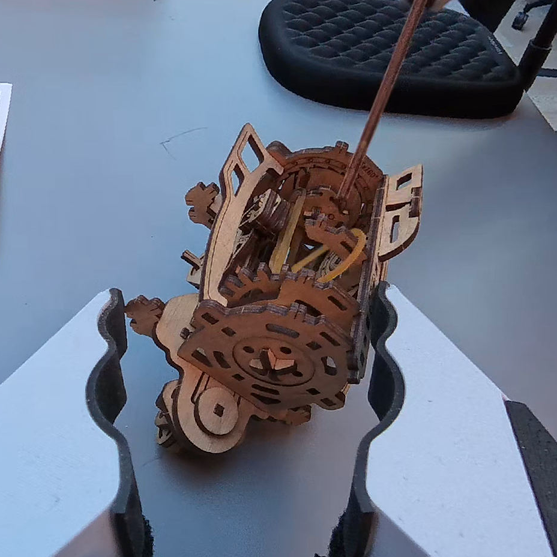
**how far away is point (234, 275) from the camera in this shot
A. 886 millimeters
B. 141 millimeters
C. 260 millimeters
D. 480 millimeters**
B

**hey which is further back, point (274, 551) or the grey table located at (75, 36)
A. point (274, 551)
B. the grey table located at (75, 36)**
B

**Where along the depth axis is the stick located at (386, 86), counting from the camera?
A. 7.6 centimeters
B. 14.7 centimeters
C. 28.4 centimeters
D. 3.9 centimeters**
B

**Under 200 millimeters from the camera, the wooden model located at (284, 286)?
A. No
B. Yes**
B

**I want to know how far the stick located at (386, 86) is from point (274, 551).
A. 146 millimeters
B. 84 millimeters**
A

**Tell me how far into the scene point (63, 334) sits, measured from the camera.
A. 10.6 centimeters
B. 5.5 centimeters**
A

